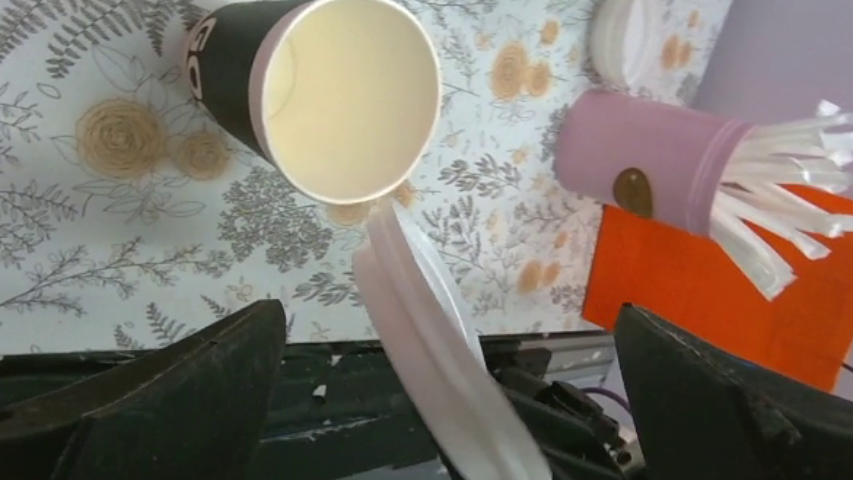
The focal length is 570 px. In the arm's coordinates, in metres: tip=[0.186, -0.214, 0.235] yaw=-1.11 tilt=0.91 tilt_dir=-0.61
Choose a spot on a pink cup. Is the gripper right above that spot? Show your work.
Pink cup: pixel (643, 156)
Spot straight below the gripper: (122, 147)
Error right in the picture ≈ 0.365 m
Error up in the picture ≈ -0.073 m
Picture right, in the arm's axes = (cos(yaw), sin(yaw)) = (cos(-1.11), sin(-1.11)) = (0.445, -0.896)
Picture up, in the arm's axes = (-sin(yaw), cos(yaw)) = (0.896, 0.445)
Move = error right × picture right + error up × picture up = 0.365 × (0.445, -0.896) + (-0.073) × (0.896, 0.445) = (0.097, -0.360) m
Target = tip + move = (0.186, -0.214) + (0.097, -0.360) = (0.283, -0.574) m
Distance to move = √(0.097² + (-0.360)²) = 0.373 m
Lined up (within 0.02 m)? 0.373 ≥ 0.02, so no
